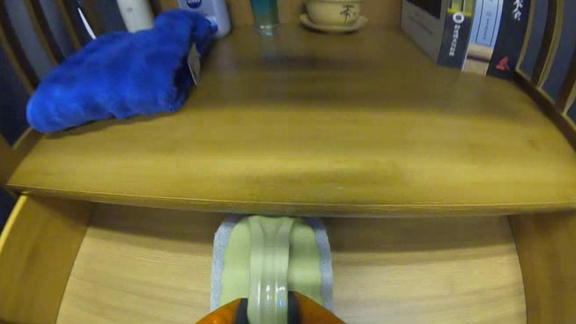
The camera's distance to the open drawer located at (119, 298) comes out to 0.221 m.
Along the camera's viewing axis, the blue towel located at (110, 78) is 0.185 m out.
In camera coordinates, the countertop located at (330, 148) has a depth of 0.185 m.
